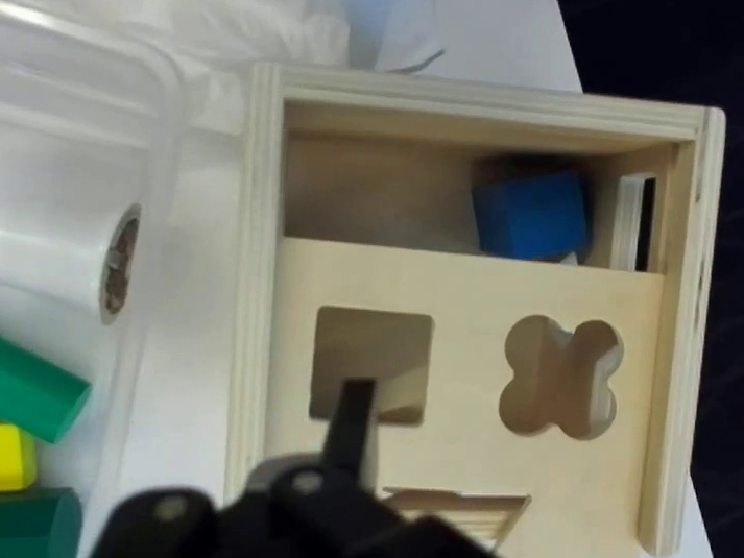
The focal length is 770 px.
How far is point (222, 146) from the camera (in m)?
0.32
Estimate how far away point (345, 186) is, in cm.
33.2
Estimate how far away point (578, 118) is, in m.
0.22
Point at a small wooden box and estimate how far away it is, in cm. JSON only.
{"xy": [374, 295], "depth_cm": 22.2}
